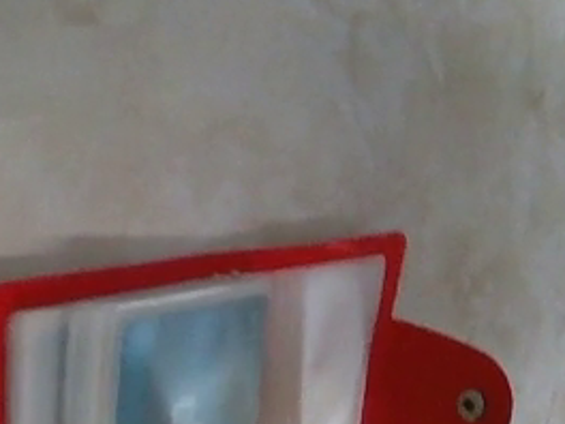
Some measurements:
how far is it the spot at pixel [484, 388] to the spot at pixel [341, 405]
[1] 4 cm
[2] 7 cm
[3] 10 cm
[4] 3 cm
[1] 4 cm
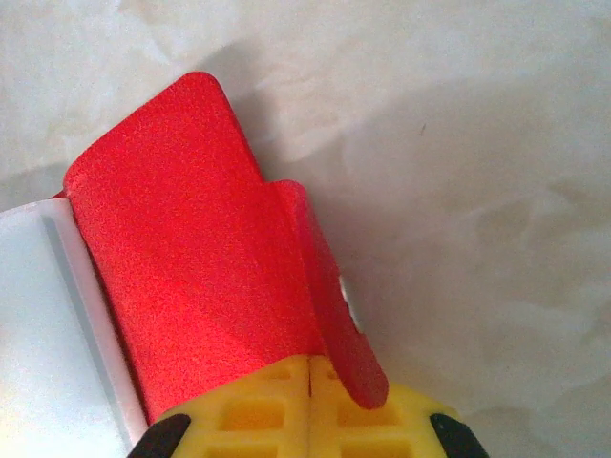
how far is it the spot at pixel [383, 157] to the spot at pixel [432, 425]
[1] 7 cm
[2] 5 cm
[2] 5 cm
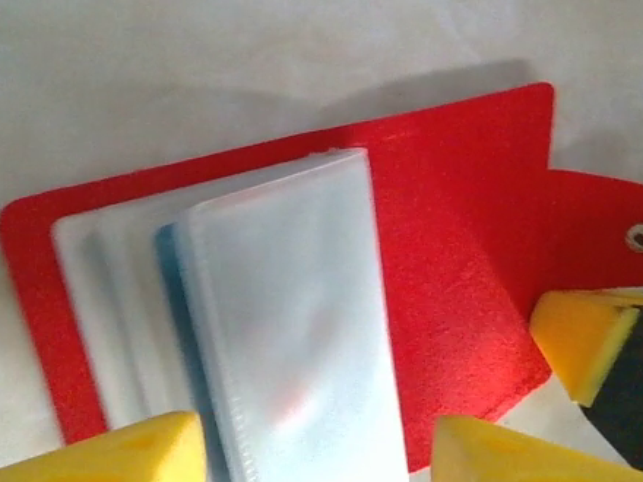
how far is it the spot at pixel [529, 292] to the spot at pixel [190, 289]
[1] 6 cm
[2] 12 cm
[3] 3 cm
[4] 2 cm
[2] 12 cm
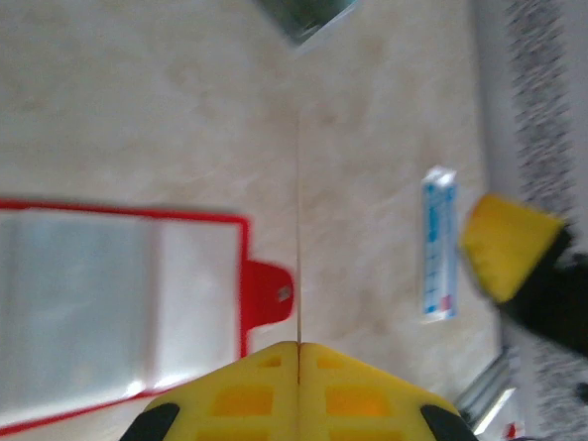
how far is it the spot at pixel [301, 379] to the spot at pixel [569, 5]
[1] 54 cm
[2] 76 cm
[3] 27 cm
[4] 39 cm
[2] 76 cm
